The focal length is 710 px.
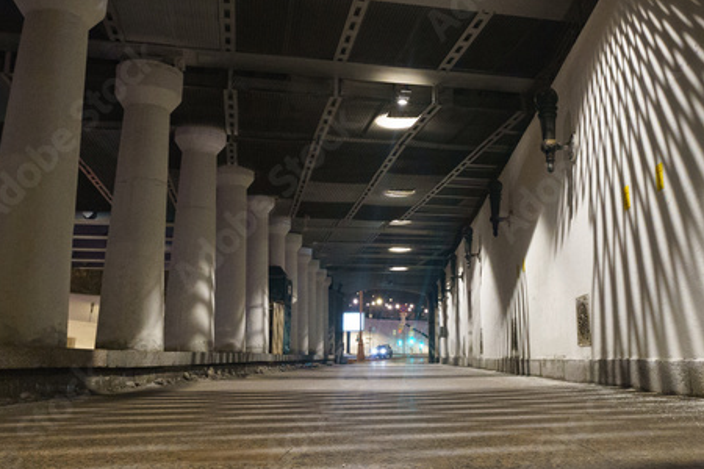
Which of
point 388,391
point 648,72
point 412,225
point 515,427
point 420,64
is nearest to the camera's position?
point 515,427

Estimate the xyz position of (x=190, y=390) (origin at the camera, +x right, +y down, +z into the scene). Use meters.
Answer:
(-1.99, 1.93, 9.19)

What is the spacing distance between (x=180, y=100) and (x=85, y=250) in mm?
17162

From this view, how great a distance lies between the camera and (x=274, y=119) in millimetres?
13498

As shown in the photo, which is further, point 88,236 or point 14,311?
point 88,236

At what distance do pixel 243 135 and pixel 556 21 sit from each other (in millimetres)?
7625

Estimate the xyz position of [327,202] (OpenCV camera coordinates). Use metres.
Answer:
(-0.65, -0.99, 21.11)

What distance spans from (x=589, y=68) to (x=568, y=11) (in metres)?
1.00

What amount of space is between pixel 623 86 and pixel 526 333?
6160mm

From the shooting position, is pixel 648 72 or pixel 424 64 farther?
pixel 424 64

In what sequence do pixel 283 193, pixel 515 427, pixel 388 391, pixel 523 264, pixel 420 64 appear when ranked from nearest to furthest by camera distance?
pixel 515 427 < pixel 388 391 < pixel 420 64 < pixel 523 264 < pixel 283 193

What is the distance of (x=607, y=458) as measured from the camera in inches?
91.5

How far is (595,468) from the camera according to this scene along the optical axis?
2.14 m

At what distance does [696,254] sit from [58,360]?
19.5ft

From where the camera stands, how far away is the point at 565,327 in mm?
9363

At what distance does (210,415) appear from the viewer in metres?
4.82

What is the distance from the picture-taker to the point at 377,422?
3.91 metres

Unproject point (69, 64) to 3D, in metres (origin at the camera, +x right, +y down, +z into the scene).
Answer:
(-2.99, -1.84, 7.77)

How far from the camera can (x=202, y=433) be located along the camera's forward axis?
3.53 metres

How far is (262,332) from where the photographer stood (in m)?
20.6

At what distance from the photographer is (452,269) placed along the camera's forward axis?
26.4 metres

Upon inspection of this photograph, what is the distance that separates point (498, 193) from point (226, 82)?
6.30 m
